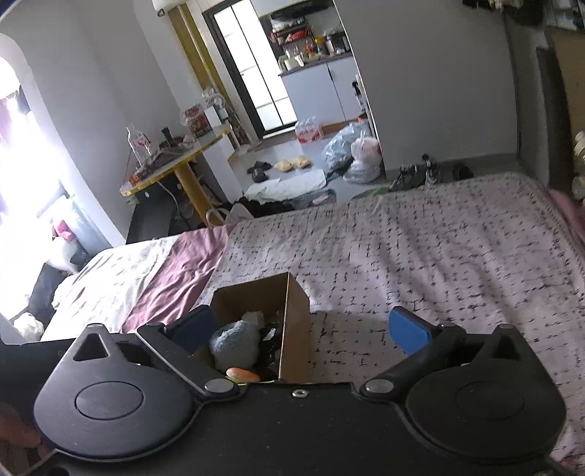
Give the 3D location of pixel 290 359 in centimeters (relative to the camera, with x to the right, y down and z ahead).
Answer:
(-1.3, 14.4, 31.3)

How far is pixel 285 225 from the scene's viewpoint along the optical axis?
2.331ft

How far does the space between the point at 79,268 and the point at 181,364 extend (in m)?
2.519

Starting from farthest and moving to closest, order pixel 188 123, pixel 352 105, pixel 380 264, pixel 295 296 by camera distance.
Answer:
1. pixel 352 105
2. pixel 188 123
3. pixel 380 264
4. pixel 295 296

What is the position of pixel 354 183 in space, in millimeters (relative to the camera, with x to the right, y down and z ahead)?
(334, -359, 1635)

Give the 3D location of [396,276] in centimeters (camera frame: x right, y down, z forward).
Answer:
(16.8, 6.1, 45.4)

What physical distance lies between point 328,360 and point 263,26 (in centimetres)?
319.0

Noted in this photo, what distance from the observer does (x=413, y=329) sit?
96 mm

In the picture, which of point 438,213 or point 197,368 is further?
point 438,213

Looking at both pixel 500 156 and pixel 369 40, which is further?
pixel 500 156

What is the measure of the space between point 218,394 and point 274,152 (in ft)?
9.158

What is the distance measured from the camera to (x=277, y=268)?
1.940 feet

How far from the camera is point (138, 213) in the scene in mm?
1397

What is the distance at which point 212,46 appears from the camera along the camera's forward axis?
249.2 cm

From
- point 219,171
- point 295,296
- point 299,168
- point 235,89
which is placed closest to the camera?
point 295,296

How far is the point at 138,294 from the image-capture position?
73.1cm

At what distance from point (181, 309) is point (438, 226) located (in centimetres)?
61.1

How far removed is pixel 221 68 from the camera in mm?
2679

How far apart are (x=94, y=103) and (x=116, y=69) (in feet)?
0.965

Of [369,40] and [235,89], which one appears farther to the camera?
[235,89]

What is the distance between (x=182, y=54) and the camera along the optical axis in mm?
2430

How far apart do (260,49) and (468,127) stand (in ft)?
7.967

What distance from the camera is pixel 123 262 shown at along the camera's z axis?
961 millimetres
